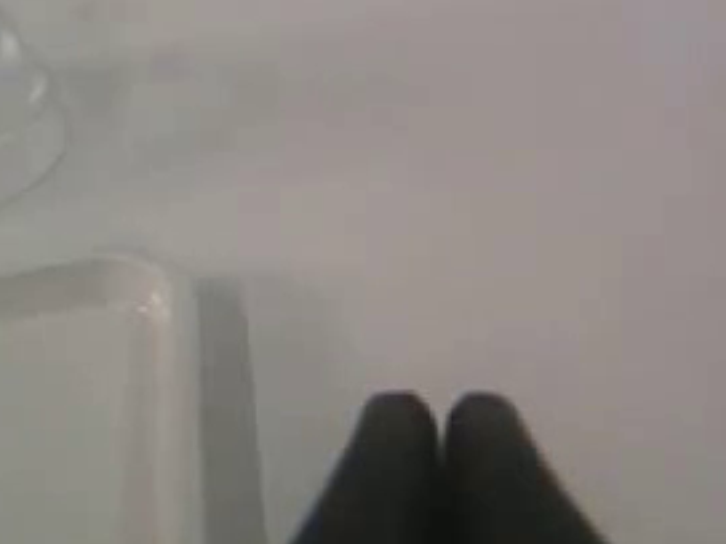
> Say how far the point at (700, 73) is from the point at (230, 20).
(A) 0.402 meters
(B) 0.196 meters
B
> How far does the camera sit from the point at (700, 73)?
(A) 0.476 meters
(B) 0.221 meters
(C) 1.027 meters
A
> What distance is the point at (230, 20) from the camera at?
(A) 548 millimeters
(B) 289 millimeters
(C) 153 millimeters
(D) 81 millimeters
A
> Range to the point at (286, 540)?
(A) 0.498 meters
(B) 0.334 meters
B
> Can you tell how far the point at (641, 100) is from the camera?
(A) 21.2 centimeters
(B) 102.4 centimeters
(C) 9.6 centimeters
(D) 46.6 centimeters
D
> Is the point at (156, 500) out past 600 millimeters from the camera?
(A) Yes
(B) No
B
